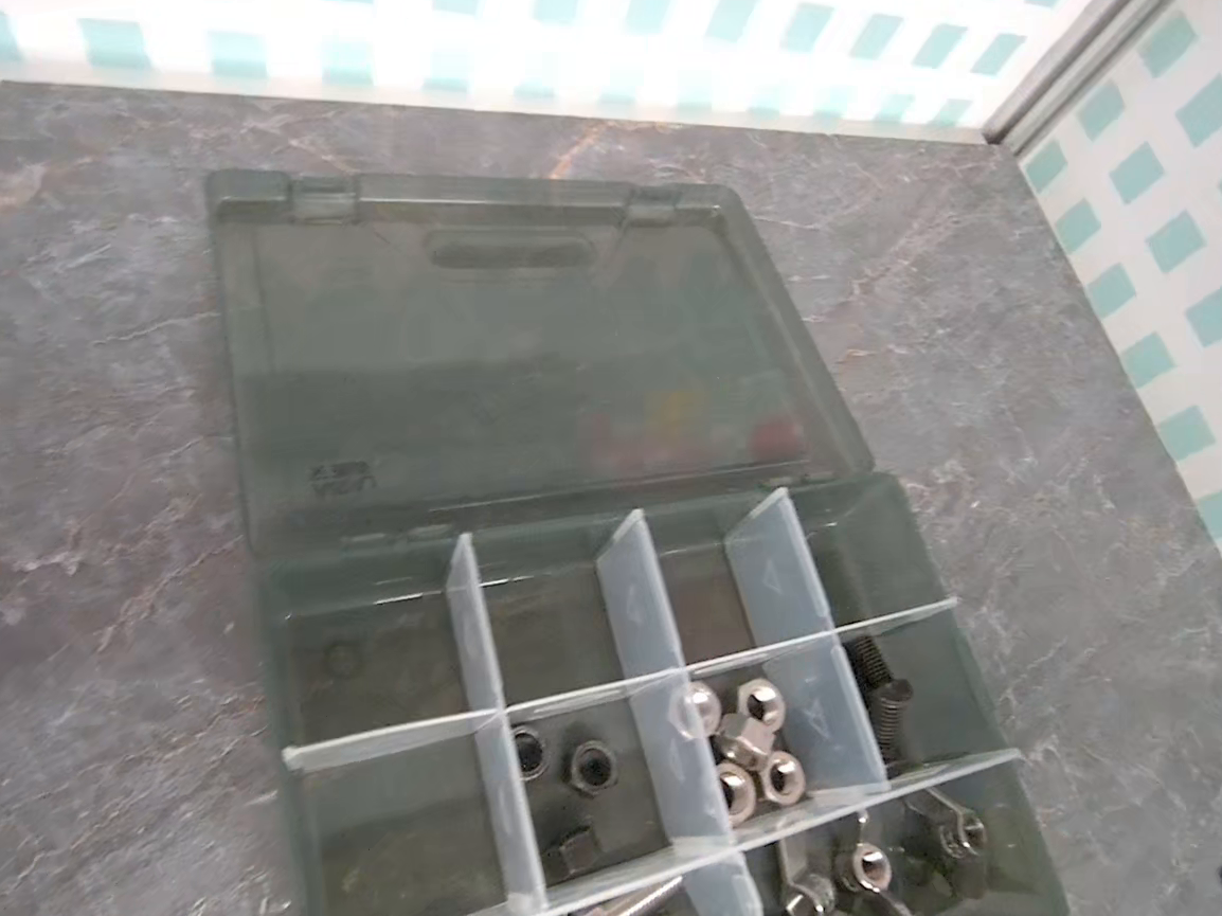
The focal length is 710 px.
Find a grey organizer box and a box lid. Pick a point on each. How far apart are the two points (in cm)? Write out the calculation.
Grey organizer box: at (538, 570), depth ≈ 32.5 cm
Box lid: at (510, 349), depth ≈ 36.7 cm
Offset across the image ≈ 10.7 cm
Depth offset = 36.7 - 32.5 = 4.2 cm
Distance = sqrt(offset across the image^2 + depth offset^2) = sqrt(10.7^2 + 4.2^2) = 11.5 cm
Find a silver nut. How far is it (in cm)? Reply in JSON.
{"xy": [757, 698], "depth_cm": 33.3}
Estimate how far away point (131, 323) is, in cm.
31.6
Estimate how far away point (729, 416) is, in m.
0.39
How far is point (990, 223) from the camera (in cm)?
52.7
